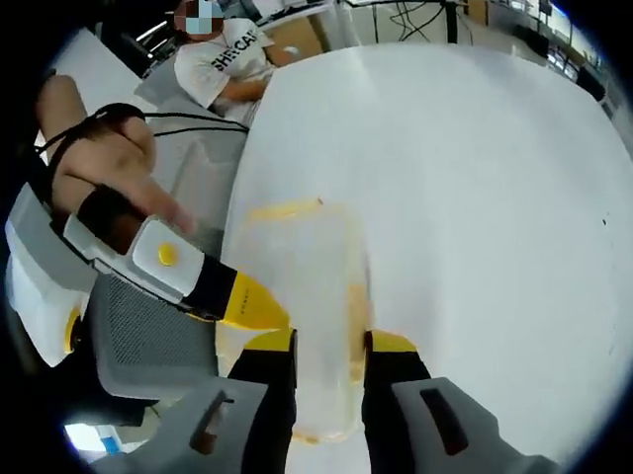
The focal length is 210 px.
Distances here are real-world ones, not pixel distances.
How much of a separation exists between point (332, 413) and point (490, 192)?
294 mm

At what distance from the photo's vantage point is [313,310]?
0.203 meters

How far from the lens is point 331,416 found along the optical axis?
162 mm

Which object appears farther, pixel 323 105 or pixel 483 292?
pixel 323 105

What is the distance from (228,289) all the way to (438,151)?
252 mm

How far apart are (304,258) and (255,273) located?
0.213 ft

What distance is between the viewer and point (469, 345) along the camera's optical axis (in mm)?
143

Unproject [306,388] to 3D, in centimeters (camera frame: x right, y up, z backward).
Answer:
(-1.9, -15.8, -18.0)

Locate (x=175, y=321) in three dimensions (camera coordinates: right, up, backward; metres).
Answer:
(-0.198, -0.109, -0.212)

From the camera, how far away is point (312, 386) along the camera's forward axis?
0.179 meters

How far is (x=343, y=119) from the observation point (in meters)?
0.266

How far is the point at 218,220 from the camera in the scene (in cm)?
29.5

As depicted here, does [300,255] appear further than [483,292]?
Yes

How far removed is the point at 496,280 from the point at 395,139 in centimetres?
20.1

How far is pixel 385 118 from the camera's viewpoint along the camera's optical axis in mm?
245

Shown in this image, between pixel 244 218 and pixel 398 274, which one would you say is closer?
pixel 398 274

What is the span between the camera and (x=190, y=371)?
199 millimetres
